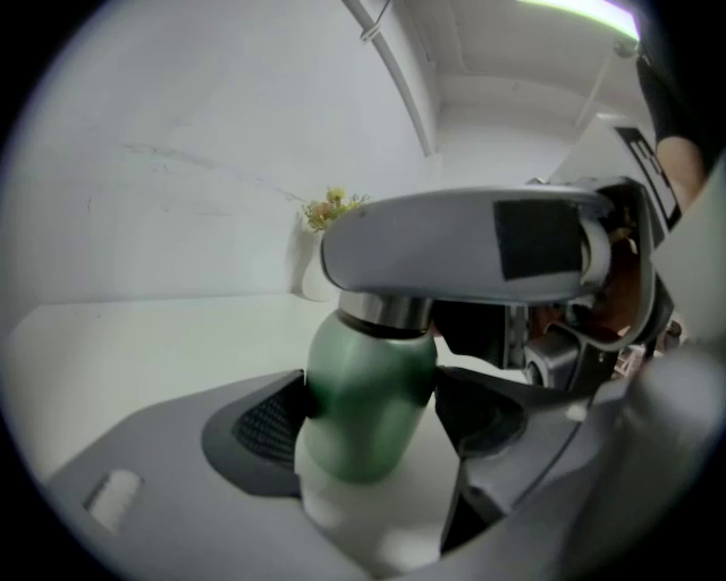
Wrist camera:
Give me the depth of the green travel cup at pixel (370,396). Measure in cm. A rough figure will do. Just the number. 8
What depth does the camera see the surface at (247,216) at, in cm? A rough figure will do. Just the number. 35
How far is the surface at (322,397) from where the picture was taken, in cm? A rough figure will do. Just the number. 9
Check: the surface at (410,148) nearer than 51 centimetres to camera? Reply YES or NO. NO
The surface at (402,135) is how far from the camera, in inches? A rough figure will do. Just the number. 35
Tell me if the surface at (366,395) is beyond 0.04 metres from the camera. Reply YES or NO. YES
